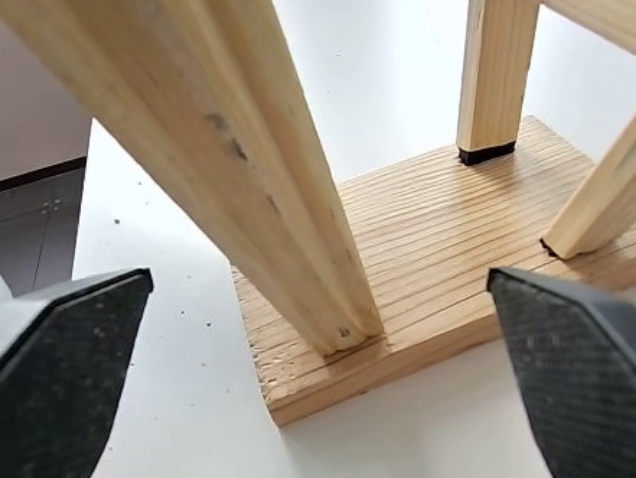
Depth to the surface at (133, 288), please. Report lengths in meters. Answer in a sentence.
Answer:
From where the picture was taken, the surface at (133, 288) is about 0.094 meters away.
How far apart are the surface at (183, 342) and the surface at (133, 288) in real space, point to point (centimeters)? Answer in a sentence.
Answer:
The estimated distance from the surface at (133, 288) to the surface at (183, 342) is 18.1 centimeters.
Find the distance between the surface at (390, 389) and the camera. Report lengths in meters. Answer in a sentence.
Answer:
The surface at (390, 389) appears at a camera distance of 0.216 meters.
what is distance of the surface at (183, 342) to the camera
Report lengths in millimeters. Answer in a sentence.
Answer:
The camera sees the surface at (183, 342) at a depth of 262 millimeters.
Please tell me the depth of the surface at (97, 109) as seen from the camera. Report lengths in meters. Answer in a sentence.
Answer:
The camera is separated from the surface at (97, 109) by 0.096 meters.
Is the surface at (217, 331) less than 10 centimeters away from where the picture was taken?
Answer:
no
